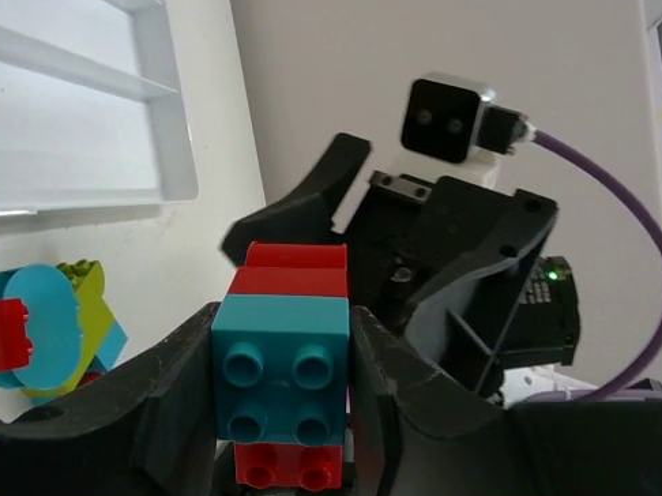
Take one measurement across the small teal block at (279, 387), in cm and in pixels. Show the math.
Physical size ≈ 3.5 cm
Opposite edges: (278, 441), (281, 295)
Apparent size = √((281 - 278)² + (441 - 295)²) = 146 px
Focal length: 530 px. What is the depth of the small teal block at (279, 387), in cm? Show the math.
Distance = focal length · physical size / apparent size = 530 · 3.5 / 146 = 12.7 cm
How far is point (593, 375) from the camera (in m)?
0.770
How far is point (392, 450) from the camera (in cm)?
7.1
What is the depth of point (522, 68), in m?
0.726
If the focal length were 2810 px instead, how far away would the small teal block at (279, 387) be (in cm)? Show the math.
Distance = focal length · physical size / apparent size = 2810 · 3.5 / 146 = 67.4 cm
